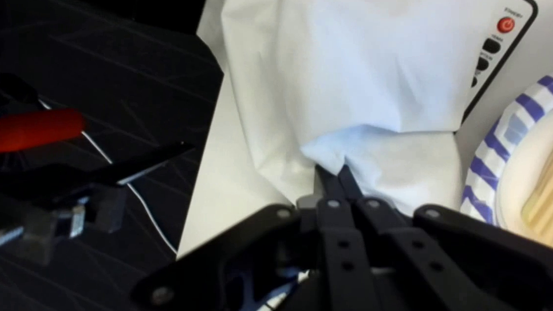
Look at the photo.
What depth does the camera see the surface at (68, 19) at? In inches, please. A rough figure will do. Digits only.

39

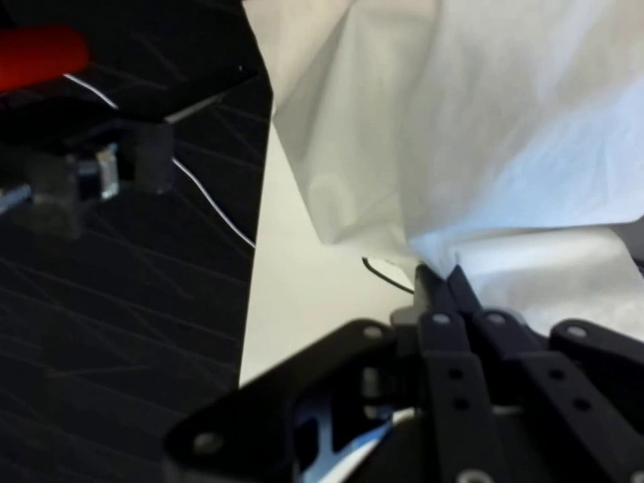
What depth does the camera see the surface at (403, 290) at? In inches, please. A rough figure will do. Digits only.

9

